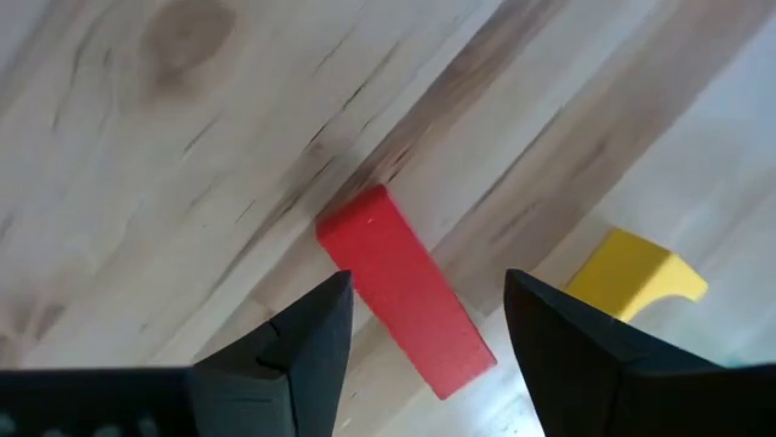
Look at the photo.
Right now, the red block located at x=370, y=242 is 3.3 cm from the gripper tips.
